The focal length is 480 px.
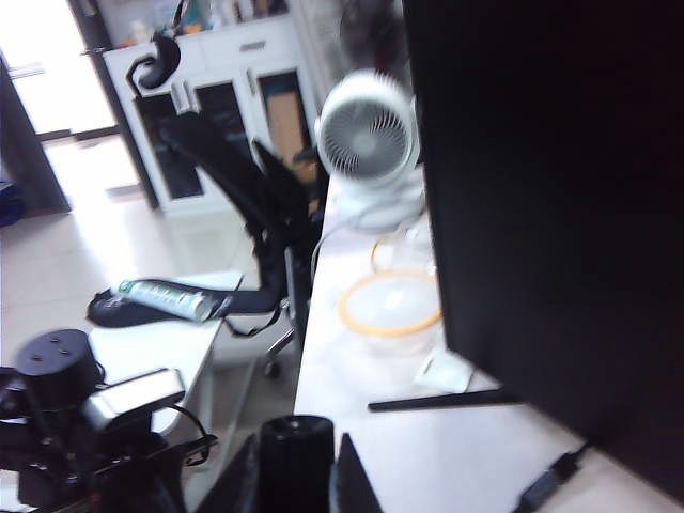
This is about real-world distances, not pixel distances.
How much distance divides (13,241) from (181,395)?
3.821m

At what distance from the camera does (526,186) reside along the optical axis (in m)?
0.398

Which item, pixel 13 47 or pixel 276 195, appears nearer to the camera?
pixel 276 195

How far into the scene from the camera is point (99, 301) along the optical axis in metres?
1.632

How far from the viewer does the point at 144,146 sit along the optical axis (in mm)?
3288

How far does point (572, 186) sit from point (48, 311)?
2756 mm

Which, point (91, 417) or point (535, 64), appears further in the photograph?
point (91, 417)

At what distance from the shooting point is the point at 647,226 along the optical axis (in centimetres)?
32.7

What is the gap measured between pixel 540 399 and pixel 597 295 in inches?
7.03

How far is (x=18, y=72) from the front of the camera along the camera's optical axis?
3.807m

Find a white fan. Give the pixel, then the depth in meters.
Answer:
(369,134), 1.023 meters

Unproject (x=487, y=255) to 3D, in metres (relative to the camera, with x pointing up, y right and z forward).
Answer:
(-0.001, 0.138, 0.479)

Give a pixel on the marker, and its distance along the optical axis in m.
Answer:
[296, 465], 0.083 m

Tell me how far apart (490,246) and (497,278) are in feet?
0.117

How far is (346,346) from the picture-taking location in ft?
2.447

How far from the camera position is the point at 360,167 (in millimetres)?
1055

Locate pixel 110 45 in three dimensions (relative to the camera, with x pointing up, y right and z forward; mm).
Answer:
(1373, -1556, 3200)

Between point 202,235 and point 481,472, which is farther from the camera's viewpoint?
point 202,235

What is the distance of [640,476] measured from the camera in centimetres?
44.6
